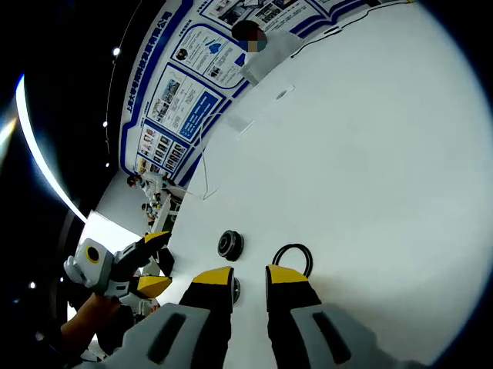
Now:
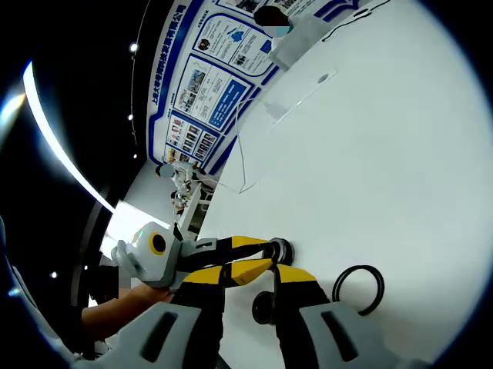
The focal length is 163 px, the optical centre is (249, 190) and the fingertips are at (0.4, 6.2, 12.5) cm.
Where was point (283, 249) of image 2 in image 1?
[233, 239]
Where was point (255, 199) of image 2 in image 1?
[215, 203]
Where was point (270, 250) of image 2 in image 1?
[223, 242]
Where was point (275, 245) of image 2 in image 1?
[227, 236]
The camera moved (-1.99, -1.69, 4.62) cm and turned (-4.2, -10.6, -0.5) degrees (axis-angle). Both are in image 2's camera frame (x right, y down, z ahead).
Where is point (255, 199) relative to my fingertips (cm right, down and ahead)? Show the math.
In image 1: (215, 203)
Lens distortion: small
Without the rotation = (215, 203) rotated by (4.2, 10.6, 0.5) degrees = (246, 191)
Shift in x = 246 - 255 = -9 px, too small to triangulate
Depth by eye: about 34.7 cm
Right of the camera = (x - centre x) * depth / focal length = (255 - 249) * 34.7 / 163 = 1.3 cm
Down from the camera = (y - centre y) * depth / focal length = (199 - 190) * 34.7 / 163 = 1.9 cm
From the fingertips = (right, down, depth) - fingertips = (1.3, 1.9, 34.7) - (0.4, 6.2, 12.5) = (0.9, -4.3, 22.2) cm
Between the fingers? no
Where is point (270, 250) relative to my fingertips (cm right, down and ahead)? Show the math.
In image 1: (223, 242)
Lens distortion: too large to triangulate
Depth by eye: about 18.6 cm
Right of the camera: about 2.5 cm
Down from the camera: about 7.3 cm
From the fingertips = (right, down, depth) - fingertips = (2.5, 7.3, 18.6) - (0.4, 6.2, 12.5) = (2.1, 1.1, 6.1) cm
Between the fingers? no
